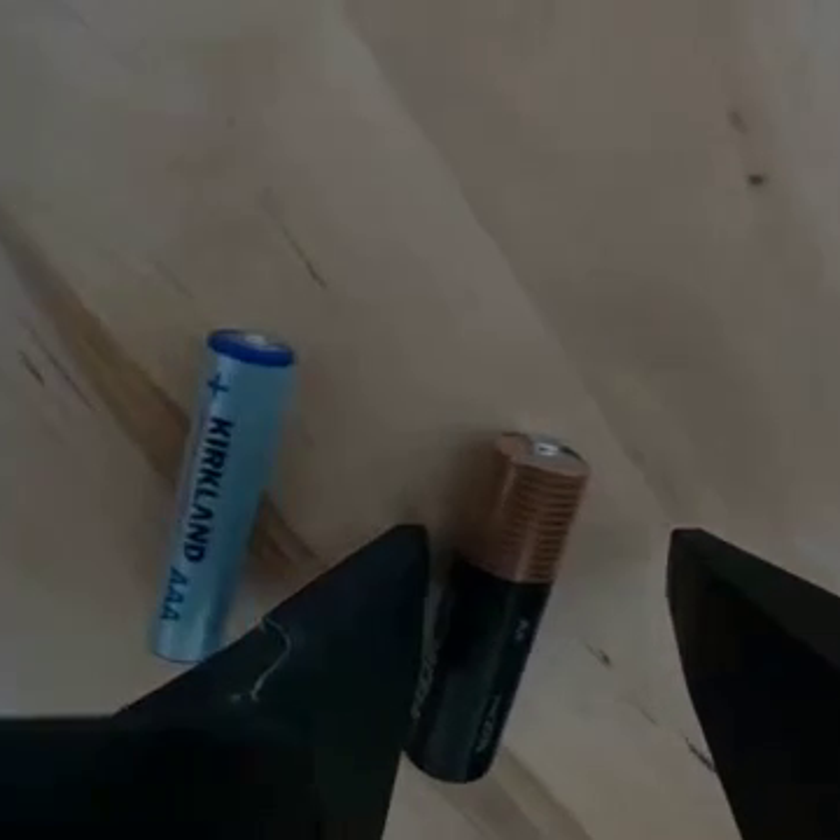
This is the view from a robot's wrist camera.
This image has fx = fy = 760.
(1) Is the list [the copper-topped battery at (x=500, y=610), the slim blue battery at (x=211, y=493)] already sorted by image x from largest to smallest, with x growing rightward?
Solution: yes
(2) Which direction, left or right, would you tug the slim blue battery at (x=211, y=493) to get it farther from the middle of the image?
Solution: left
